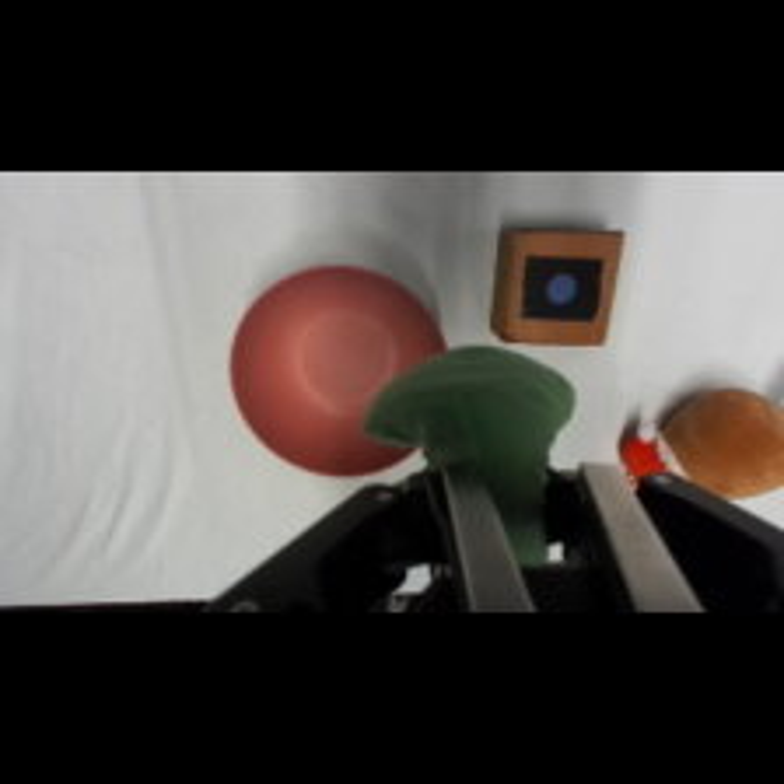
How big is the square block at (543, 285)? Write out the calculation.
Physical size ≈ 8.9 cm
Endpoints: (497, 282), (613, 290)
Apparent size = √((613 - 497)² + (290 - 282)²) = 116 px
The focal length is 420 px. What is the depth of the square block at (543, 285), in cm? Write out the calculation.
Distance from the camera = focal length × physical size / apparent size = 420 × 8.9 / 116 = 32.2 cm
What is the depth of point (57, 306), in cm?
37.6
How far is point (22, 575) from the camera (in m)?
0.467
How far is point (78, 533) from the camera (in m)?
0.451
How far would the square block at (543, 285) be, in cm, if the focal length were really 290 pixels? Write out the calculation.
Distance from the camera = focal length × physical size / apparent size = 290 × 8.9 / 116 = 22.2 cm
